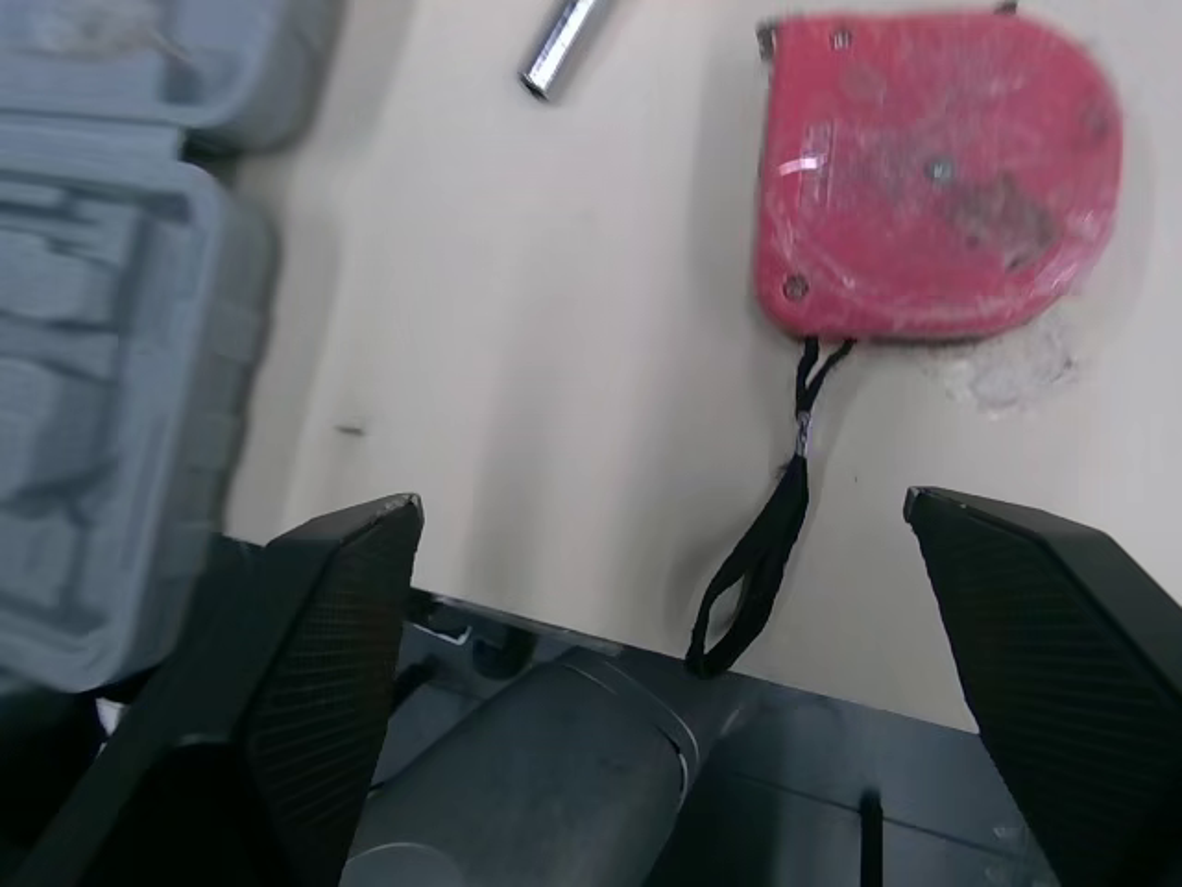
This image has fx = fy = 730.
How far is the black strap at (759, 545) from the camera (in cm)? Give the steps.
Physical span ≈ 6.9 cm
Edge pixels: (711, 677), (826, 361)
Apparent span = √((826 − 711)² + (677 − 361)²) = 336 px
Depth = focal length × physical span / apparent span = 730 × 6.9 / 336 = 15.0 cm
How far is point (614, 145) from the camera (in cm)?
17.4
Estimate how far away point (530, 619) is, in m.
0.17
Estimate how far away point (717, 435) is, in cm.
16.0
